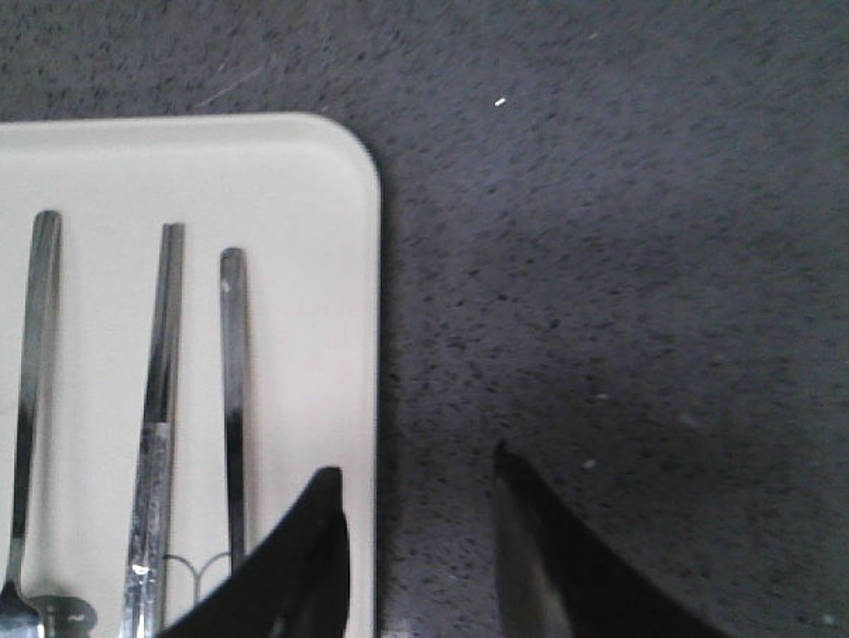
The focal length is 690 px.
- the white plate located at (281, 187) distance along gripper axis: 17.4 centimetres.
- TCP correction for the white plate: 5.3 centimetres to the left, then 2.5 centimetres up.
